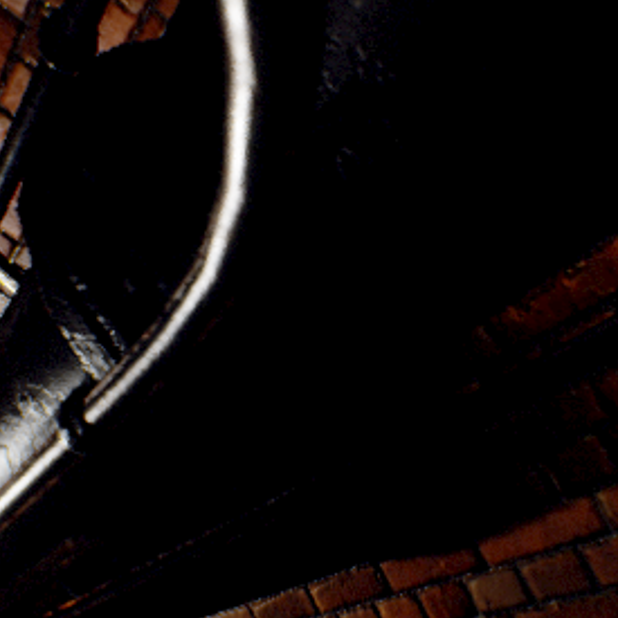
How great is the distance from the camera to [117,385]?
627 mm

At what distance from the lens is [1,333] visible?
1138mm

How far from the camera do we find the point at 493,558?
4.86 ft

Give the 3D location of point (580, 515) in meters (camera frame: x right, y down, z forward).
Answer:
(0.51, 0.39, 1.31)

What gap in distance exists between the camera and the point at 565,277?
3.94 ft

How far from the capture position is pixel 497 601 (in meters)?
1.49

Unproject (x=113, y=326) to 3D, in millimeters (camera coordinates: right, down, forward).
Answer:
(-193, 19, 728)

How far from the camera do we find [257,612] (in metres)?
2.15

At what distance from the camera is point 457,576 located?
156 centimetres

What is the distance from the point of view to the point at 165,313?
0.54 metres

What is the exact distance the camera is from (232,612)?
2.25 meters
